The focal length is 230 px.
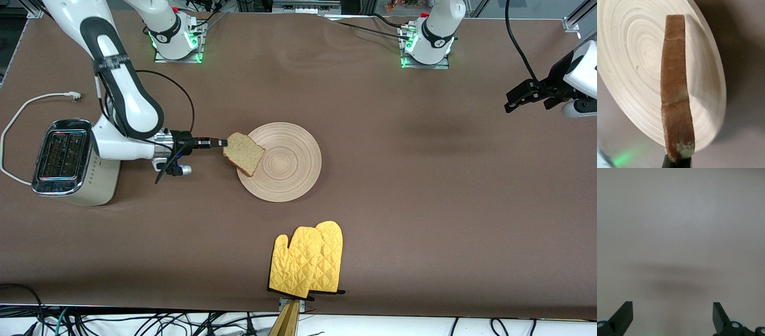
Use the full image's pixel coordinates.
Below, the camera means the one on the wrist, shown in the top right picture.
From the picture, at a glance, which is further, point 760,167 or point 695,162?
point 695,162

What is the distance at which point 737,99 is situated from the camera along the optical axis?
0.279m

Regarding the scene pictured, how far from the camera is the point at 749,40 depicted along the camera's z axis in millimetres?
231

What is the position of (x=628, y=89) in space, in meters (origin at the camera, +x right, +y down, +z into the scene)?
(-0.097, 0.010, 0.422)

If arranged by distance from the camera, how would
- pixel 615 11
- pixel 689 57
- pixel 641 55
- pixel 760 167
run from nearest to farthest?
pixel 689 57 < pixel 760 167 < pixel 615 11 < pixel 641 55

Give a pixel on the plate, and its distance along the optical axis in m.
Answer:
(622, 32), 0.362 m

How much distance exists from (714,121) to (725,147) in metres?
0.118

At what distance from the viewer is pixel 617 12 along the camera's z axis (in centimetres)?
33.9

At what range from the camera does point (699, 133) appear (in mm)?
281

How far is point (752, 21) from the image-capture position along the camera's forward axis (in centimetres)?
21.9

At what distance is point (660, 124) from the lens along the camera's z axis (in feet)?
1.263

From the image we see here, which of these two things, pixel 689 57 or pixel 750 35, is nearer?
pixel 750 35

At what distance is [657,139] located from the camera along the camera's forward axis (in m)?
0.390

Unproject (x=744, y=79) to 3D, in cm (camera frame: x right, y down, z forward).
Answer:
(7.4, -0.5, 25.8)

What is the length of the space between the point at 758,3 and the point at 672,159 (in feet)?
0.523

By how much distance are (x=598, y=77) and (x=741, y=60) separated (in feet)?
1.380

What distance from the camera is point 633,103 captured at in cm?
42.3

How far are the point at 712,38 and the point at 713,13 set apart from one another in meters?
0.051
